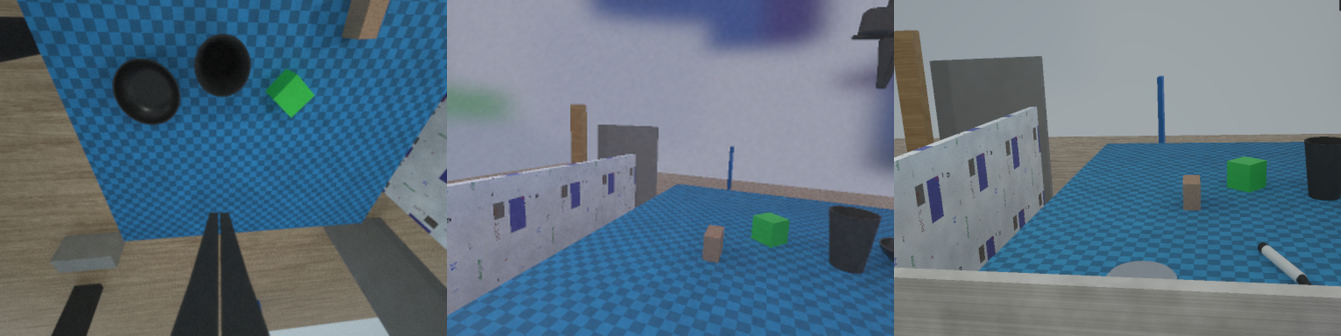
Give me the range from the camera to the surface at (125, 92). Tell me briefly.
Maybe 0.382m.
Give me the range from the camera to the bowl at pixel (146, 91). Tell me briefly.
Maybe 0.393m.
Give me the range from the camera to the cup at pixel (222, 65). Tell me briefly.
Maybe 0.380m.
Give me the range from the camera to the box at pixel (365, 18). Tell me briefly.
Maybe 0.321m.
Give me the range from the camera to the surface at (22, 144). Tell me briefly.
Maybe 1.146m.
Give me the range from the camera to the surface at (436, 286). Tell me briefly.
Maybe 1.425m.
